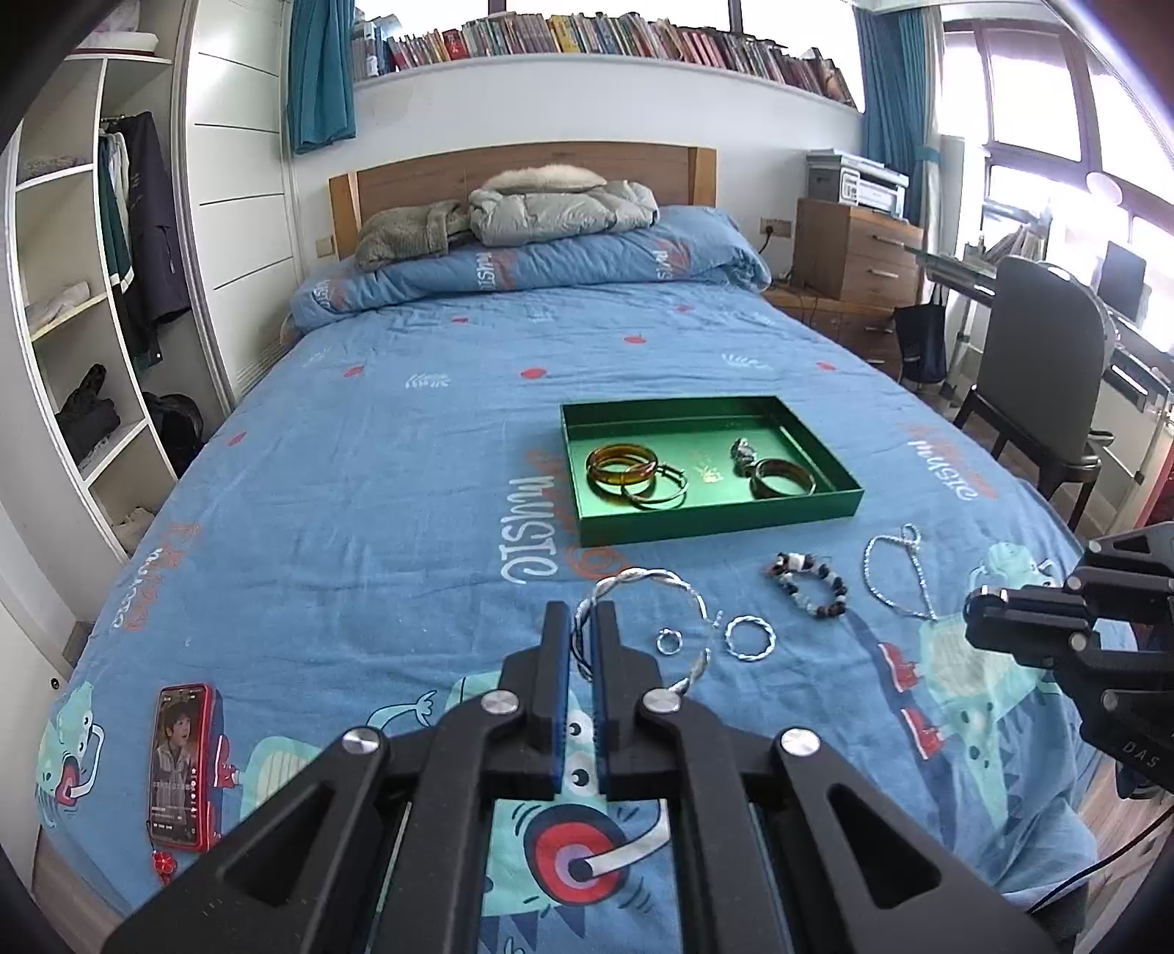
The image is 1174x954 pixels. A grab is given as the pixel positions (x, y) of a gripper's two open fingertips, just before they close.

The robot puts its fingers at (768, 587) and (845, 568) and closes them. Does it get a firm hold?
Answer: Yes

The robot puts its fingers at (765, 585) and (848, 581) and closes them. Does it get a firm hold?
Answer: Yes

